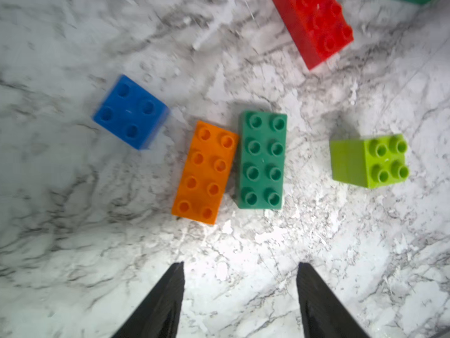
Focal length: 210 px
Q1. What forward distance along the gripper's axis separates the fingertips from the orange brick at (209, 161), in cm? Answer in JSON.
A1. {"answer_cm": 6.3}

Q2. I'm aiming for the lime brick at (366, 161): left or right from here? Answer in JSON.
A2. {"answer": "right"}

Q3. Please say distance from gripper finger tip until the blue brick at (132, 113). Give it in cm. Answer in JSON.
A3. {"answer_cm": 9.9}

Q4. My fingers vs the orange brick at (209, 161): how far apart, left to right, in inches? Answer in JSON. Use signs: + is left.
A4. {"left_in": 0.8}

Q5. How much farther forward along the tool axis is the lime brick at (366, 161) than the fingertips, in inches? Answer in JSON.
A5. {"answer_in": 2.3}

